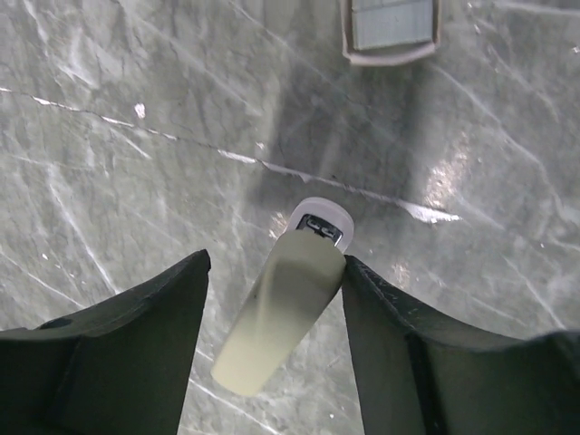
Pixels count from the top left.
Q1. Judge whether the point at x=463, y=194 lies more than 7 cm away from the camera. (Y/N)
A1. Y.

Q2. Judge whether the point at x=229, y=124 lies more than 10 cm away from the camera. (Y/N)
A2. Y.

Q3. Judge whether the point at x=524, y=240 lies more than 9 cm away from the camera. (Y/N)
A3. Y.

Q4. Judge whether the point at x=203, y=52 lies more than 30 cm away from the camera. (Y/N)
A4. N.

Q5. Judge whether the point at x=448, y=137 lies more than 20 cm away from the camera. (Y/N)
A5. N.

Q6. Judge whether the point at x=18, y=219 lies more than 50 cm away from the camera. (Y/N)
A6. N.

